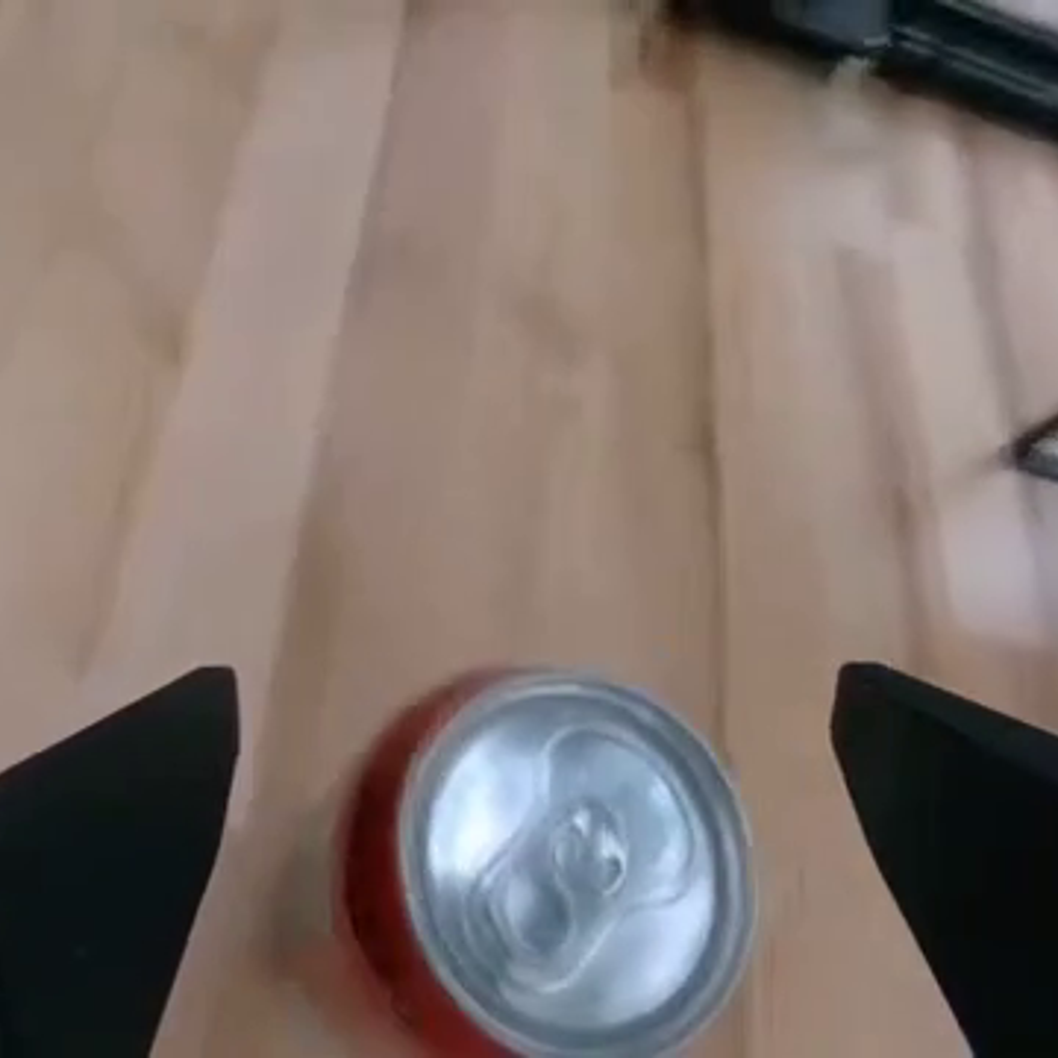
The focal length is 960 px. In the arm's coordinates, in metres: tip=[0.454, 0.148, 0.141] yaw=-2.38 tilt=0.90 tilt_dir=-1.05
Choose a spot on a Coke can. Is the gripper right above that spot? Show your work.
Coke can: at (533, 883)
Going straight down, the gripper lands at: (467, 765)
Offset right in the image ≈ 0.010 m
Offset up in the image ≈ -0.015 m
Image right, in the arm's axes = (cos(yaw), sin(yaw)) = (cos(-2.38), sin(-2.38)) = (-0.724, -0.690)
Image up, in the arm's axes = (-sin(yaw), cos(yaw)) = (0.690, -0.724)
Move = offset right · image right + offset up · image up = 0.010 · (-0.724, -0.690) + (-0.015) · (0.690, -0.724) = (-0.018, 0.004) m
Goal = tip + move = (0.454, 0.148) + (-0.018, 0.004) = (0.436, 0.152) m
Length of the move = √((-0.018)² + 0.004²) = 0.018 m
Lined up (within 0.02 m)? 0.018 < 0.02, so yes
